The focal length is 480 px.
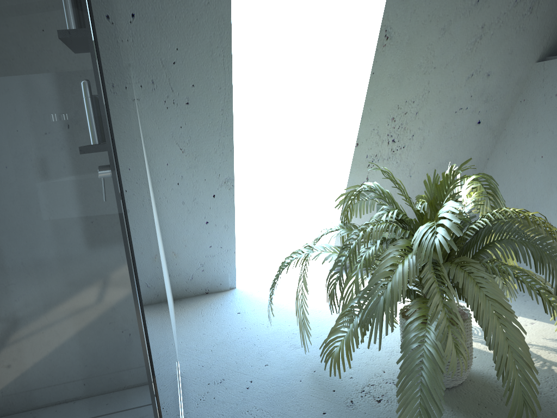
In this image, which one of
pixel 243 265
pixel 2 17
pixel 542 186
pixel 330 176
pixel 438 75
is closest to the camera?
pixel 2 17

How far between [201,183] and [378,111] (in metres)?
0.98

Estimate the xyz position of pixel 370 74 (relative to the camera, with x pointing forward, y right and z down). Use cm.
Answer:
(229, 44, -64)

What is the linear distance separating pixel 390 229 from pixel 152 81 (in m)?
1.15

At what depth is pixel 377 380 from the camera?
1.97 meters

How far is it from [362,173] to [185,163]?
102 centimetres

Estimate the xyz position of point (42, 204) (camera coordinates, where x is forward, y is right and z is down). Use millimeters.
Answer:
(742, -363, -6)

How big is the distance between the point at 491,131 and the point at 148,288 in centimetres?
239

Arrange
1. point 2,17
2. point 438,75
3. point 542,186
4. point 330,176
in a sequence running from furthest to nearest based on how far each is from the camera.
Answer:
point 330,176
point 542,186
point 438,75
point 2,17

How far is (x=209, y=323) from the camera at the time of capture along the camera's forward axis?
2733 millimetres

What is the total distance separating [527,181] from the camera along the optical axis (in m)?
2.70

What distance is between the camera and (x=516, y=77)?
2.55 m

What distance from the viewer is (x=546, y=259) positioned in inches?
70.7

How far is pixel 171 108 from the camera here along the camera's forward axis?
2143mm

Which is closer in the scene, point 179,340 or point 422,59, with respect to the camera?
point 422,59

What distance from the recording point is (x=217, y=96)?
2.16m

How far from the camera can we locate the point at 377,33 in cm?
216

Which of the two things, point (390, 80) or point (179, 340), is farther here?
point (179, 340)

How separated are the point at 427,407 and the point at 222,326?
5.03ft

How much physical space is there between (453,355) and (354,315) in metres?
0.35

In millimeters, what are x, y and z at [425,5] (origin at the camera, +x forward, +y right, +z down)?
(2105, 642, -889)

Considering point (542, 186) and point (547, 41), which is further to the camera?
point (542, 186)

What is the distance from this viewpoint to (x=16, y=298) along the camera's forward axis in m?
0.72
